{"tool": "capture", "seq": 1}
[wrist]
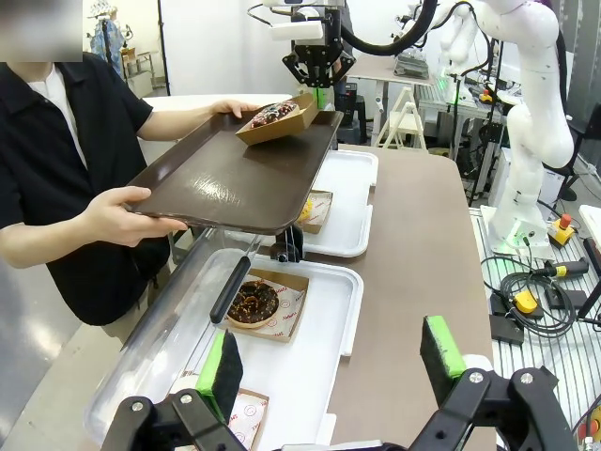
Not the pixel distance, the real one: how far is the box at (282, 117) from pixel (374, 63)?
~2025 mm
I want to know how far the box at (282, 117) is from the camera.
~560 mm
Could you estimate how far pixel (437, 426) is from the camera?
~72 mm
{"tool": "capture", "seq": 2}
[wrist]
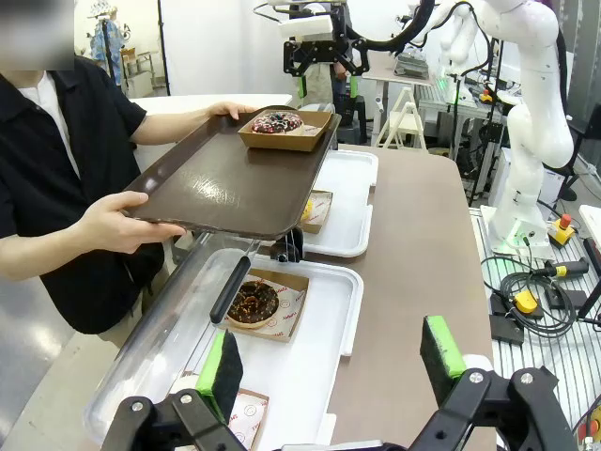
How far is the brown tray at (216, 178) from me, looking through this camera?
~525 mm
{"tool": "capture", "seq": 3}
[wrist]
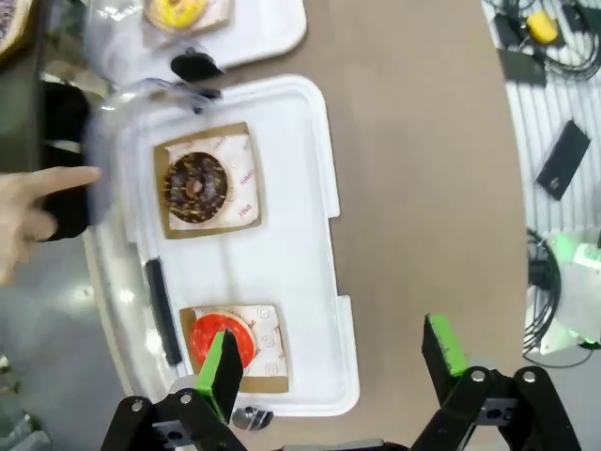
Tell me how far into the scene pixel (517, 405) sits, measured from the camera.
~79 mm
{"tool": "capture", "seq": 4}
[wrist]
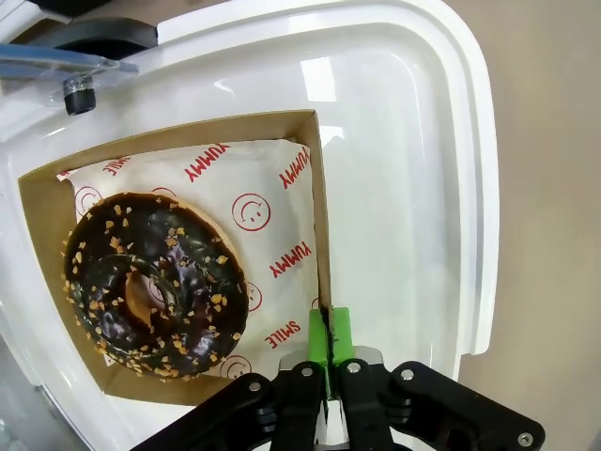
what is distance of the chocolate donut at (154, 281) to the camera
~131 mm
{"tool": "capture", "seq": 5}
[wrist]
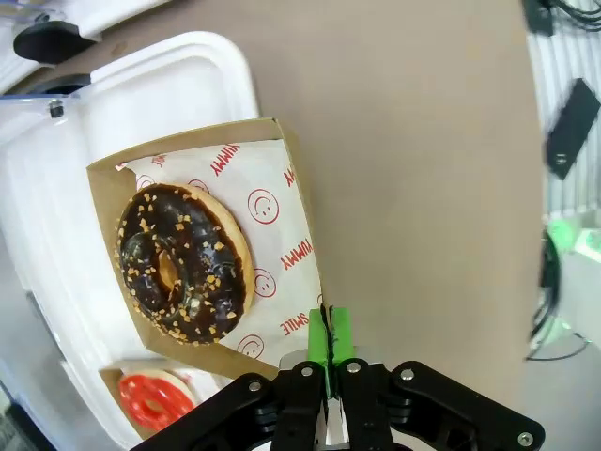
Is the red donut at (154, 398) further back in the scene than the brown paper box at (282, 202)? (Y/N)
Y
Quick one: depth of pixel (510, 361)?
~323 mm
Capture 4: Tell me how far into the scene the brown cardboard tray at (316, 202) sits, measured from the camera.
~142 mm
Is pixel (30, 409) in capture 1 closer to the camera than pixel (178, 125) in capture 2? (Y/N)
N
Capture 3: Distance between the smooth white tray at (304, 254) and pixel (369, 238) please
~84 mm
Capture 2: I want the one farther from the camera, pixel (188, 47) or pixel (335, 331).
pixel (188, 47)
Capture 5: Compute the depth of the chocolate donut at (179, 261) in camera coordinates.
~159 mm
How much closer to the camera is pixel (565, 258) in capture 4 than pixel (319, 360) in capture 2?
330 mm
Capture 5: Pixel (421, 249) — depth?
~282 mm
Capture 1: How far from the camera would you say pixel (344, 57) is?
~516 mm
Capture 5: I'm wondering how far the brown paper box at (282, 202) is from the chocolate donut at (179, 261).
~58 mm
